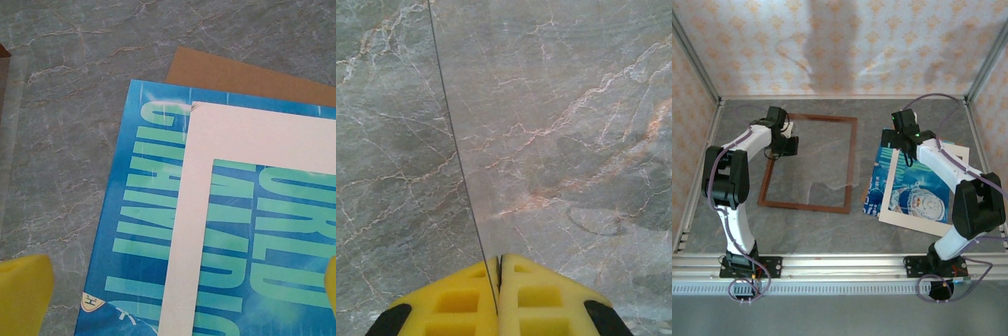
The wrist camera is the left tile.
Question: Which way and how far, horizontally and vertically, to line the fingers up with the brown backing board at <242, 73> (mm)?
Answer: Before approaching the brown backing board at <242, 73>, the arm must first move 49 millimetres right and 38 millimetres up.

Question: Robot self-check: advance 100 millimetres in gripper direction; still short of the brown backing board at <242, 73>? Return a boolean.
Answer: True

